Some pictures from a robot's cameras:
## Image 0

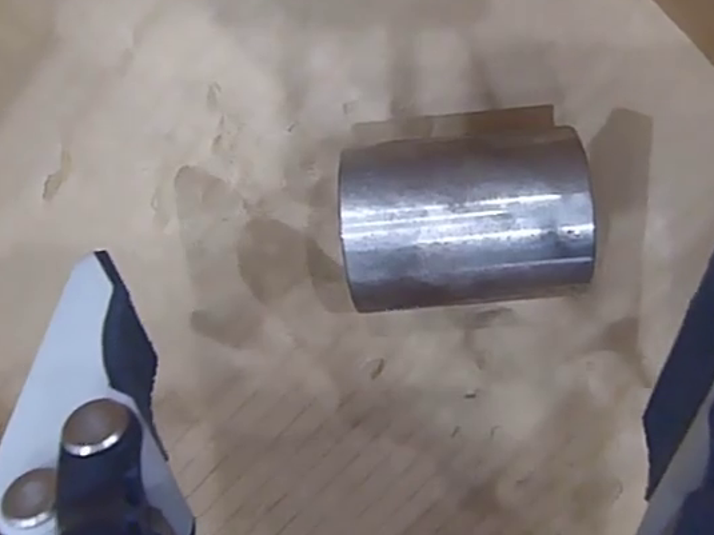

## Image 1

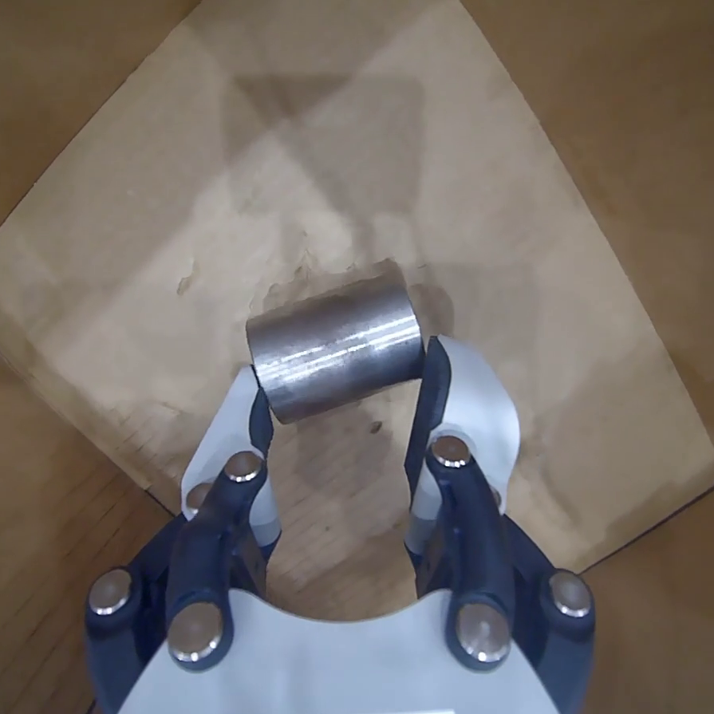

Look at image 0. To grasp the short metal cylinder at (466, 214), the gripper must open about 1.4 inches.
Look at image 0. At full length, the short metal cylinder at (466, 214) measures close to 2.0 inches.
